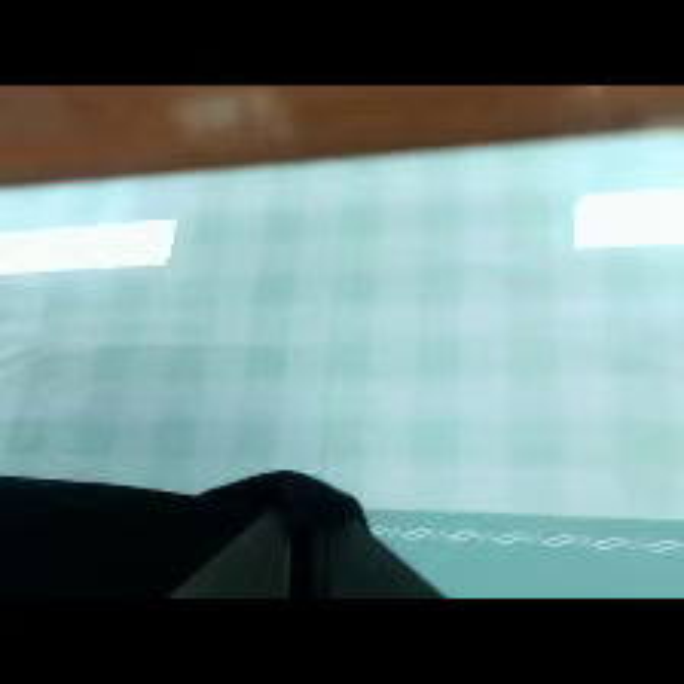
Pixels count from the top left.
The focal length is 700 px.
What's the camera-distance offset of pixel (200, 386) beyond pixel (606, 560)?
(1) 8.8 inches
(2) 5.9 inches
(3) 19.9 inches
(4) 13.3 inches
(2)
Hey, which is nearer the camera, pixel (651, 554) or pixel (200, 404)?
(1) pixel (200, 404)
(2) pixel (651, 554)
(2)
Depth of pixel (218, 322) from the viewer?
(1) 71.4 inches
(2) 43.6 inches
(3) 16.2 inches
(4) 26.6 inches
(4)
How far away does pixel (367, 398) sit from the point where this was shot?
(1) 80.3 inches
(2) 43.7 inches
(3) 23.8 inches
(3)
